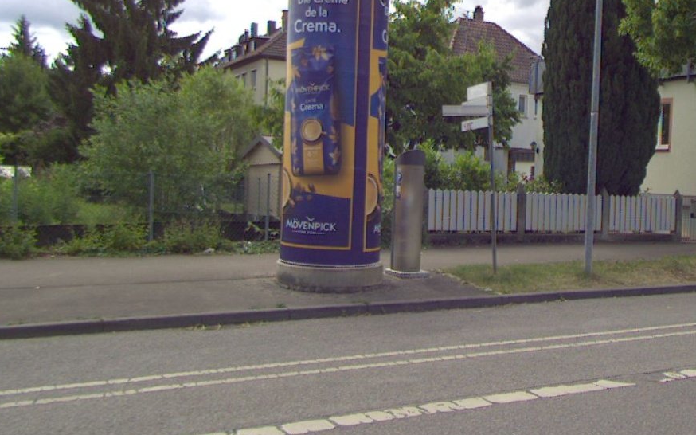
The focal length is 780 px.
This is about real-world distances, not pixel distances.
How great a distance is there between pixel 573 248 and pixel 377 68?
5764 mm

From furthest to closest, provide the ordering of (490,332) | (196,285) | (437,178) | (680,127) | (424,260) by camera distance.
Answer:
(680,127) > (437,178) > (424,260) > (196,285) > (490,332)

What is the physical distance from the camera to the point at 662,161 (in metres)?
20.4

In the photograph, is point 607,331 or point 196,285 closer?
point 607,331

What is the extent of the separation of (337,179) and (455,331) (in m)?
3.10

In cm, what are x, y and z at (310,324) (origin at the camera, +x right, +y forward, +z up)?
(-35, 815, -105)

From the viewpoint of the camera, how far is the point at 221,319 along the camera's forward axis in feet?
27.9

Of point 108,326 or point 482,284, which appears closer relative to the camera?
point 108,326

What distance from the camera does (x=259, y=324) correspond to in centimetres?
824

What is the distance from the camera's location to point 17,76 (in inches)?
3224

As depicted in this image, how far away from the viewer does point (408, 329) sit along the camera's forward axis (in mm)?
7902

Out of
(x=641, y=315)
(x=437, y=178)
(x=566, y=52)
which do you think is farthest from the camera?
(x=566, y=52)

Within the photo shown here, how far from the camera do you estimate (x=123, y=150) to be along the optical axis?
1040 inches

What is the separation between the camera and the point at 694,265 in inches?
505

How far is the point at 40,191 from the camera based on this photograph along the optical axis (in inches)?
811

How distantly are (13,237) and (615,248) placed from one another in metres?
10.2

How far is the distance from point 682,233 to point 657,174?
7.14 feet

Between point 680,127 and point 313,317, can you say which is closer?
point 313,317

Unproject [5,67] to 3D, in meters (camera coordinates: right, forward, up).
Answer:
(-33.61, 82.10, 14.40)

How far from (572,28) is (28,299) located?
12.8 meters

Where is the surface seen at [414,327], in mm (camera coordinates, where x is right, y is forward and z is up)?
(692, 8026, -1076)

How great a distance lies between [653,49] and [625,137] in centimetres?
396

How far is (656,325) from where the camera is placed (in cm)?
825
